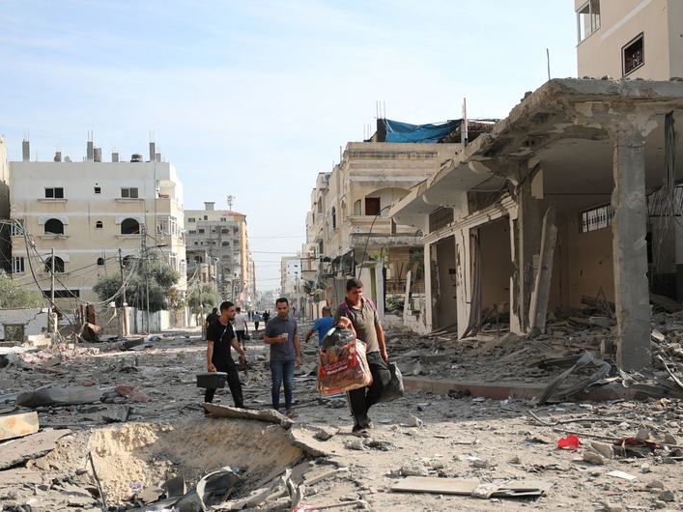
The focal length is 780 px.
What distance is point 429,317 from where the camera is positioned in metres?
24.0

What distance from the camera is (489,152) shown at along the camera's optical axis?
13600 millimetres

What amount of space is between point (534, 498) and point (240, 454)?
3444 mm

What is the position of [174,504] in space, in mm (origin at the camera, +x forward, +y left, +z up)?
(6575, 1375, -2055)

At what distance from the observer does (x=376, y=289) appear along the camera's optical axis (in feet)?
114

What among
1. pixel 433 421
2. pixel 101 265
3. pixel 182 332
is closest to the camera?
pixel 433 421

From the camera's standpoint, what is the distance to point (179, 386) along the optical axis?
1447cm

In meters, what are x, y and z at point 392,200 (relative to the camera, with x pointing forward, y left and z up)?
(41.13, -2.70, 2.92)

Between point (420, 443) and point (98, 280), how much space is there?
54041 mm

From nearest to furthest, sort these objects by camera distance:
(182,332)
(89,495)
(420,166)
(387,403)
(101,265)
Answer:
1. (89,495)
2. (387,403)
3. (420,166)
4. (182,332)
5. (101,265)

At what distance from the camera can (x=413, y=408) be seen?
992cm

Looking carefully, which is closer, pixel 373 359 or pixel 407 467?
pixel 407 467

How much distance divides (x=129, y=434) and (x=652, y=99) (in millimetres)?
7512

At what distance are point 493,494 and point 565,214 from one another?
15.1m

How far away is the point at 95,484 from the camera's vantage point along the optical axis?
7.18m

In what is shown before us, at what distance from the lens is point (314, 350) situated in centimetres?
2238

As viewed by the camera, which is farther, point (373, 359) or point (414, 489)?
point (373, 359)

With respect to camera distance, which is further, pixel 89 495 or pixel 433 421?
pixel 433 421

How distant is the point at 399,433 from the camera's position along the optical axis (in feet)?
25.5

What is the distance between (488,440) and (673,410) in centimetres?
237

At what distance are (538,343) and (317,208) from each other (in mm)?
49188

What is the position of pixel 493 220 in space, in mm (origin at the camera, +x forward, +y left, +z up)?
(17427, -3402, 791)

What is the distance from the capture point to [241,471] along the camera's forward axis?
289 inches
